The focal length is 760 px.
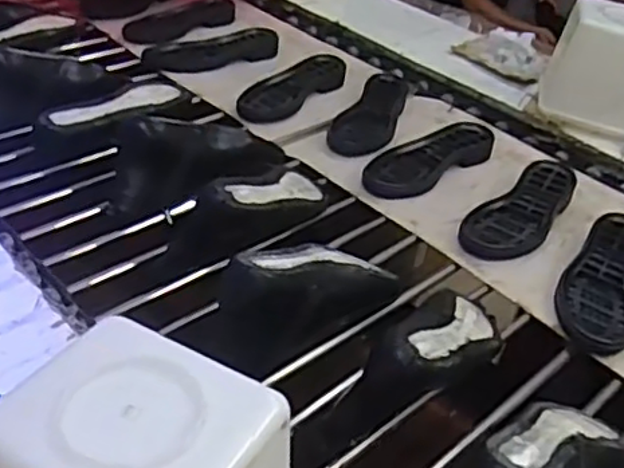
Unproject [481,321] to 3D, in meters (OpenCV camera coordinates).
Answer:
(0.176, 0.091, 0.809)

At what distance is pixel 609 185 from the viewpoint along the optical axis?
119.8cm

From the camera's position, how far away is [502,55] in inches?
56.27

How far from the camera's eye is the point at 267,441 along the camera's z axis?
1.443 ft

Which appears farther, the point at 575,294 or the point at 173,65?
the point at 173,65

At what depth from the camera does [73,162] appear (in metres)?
1.02

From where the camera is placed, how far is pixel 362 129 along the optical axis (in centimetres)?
119.0

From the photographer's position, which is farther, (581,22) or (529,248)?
(581,22)

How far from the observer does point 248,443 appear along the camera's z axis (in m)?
0.43

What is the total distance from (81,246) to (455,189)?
1.693 feet

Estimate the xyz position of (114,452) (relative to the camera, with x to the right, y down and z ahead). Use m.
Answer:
(-0.107, 0.118, 0.412)

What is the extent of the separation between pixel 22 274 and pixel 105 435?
42.1 centimetres

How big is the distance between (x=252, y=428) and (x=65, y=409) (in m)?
0.11

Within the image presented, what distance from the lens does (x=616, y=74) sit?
1187mm

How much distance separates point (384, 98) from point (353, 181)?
0.27 m

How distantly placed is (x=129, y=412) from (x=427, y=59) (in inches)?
45.47

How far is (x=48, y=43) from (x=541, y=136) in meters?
0.88

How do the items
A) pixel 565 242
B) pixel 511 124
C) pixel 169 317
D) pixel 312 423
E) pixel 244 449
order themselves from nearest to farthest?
pixel 244 449 < pixel 312 423 < pixel 169 317 < pixel 565 242 < pixel 511 124

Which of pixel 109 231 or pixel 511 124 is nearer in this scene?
pixel 109 231

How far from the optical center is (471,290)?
92.3cm

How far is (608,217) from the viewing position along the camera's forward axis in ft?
3.36

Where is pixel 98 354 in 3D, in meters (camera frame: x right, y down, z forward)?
(-0.133, 0.075, 0.470)

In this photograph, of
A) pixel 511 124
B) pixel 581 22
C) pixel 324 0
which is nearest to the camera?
pixel 581 22
